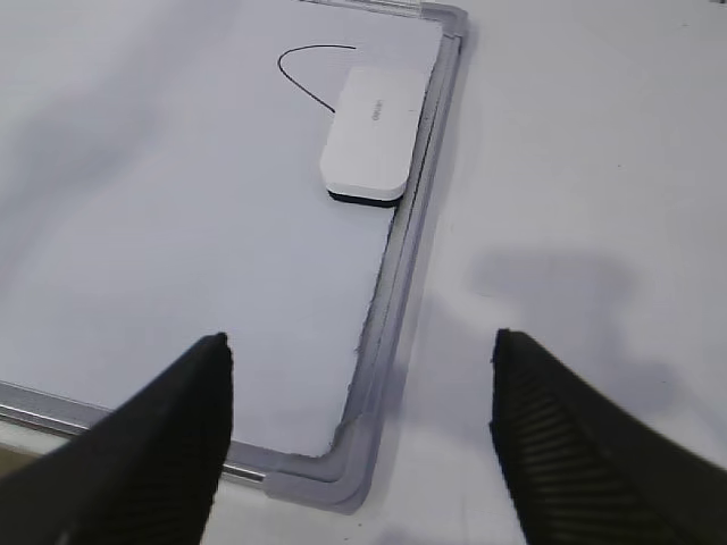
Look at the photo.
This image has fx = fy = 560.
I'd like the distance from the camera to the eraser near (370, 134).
Somewhere near 0.397 m.
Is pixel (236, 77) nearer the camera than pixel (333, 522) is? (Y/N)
N.
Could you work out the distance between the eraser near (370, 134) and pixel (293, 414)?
Around 0.200 m, point to point.
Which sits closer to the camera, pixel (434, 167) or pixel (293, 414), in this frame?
It looks like pixel (293, 414) is nearer.
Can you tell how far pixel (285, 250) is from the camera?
Approximately 0.370 m.
